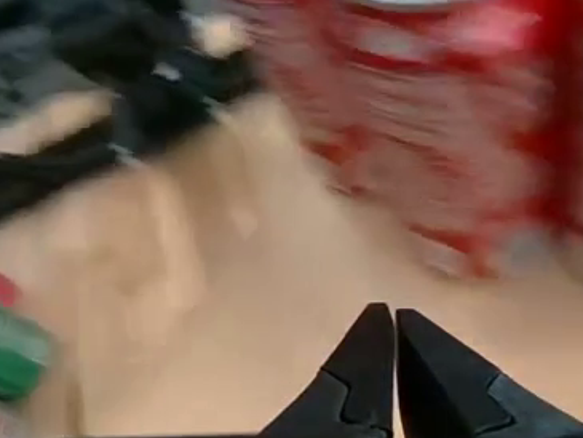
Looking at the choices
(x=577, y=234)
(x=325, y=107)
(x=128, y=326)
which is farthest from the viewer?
(x=128, y=326)

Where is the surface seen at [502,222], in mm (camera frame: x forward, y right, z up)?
(164, 70, -1)

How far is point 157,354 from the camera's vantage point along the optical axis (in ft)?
1.38

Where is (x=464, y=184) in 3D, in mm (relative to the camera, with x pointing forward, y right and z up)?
(150, 51, 10)

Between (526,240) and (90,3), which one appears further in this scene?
(90,3)

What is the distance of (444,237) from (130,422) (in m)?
0.31

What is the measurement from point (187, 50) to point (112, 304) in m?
0.29

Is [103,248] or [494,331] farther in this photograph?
[103,248]

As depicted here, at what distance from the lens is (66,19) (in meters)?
0.47

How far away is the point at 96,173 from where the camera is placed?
591 mm

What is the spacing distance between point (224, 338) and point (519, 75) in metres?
0.33

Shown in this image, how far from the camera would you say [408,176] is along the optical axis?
16.1 cm

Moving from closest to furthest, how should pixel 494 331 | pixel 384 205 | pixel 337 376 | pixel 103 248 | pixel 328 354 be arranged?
pixel 337 376 < pixel 384 205 < pixel 494 331 < pixel 328 354 < pixel 103 248

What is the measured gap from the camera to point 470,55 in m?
0.12

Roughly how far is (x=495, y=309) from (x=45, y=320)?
0.39 meters

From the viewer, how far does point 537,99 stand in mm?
131

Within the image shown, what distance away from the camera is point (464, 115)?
0.13 m

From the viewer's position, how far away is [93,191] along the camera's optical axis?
22.64 inches

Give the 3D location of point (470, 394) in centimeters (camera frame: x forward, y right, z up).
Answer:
(6.4, 2.3, -2.3)

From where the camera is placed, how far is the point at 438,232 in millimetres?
177

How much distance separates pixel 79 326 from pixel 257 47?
36.2 centimetres

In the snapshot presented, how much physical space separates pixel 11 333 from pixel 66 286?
9.0cm

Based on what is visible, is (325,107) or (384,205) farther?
(384,205)
